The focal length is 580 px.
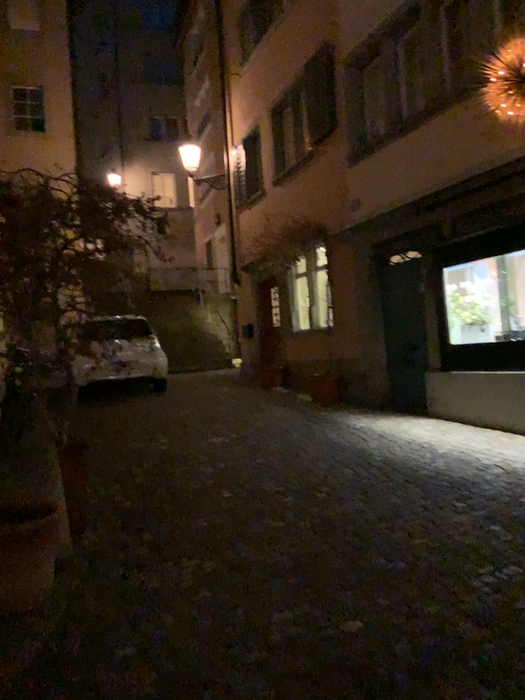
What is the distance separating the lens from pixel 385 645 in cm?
236

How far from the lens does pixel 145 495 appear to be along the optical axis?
15.5 feet

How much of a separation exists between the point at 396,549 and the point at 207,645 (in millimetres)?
1291

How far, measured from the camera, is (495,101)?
4.55m

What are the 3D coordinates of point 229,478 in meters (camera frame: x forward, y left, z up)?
(4.97, 0.27, -1.17)

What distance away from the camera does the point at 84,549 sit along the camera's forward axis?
140 inches

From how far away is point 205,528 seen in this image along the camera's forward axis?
12.7 ft

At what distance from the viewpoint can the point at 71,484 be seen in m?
3.73

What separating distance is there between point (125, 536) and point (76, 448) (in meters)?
0.66

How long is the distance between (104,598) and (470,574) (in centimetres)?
183

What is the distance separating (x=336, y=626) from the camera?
8.23 ft

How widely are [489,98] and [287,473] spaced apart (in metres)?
3.46

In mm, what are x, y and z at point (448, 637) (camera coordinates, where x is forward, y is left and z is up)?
(2365, -762, -1200)

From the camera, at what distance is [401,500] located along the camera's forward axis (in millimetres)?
4098

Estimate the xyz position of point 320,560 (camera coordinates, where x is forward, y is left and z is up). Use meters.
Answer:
(3.21, -0.32, -1.20)

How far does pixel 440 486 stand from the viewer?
4.31 metres
